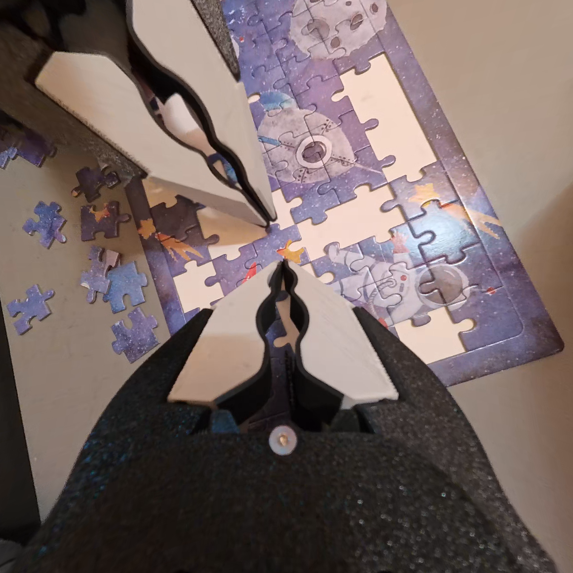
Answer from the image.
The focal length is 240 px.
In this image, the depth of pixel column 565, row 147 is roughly 0.135 meters.
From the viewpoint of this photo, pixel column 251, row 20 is 0.174 meters away.
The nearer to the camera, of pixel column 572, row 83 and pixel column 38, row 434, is pixel column 572, row 83.
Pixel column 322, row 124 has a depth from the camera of 0.160 meters.
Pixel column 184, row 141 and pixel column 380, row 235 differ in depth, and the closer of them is pixel column 380, row 235.
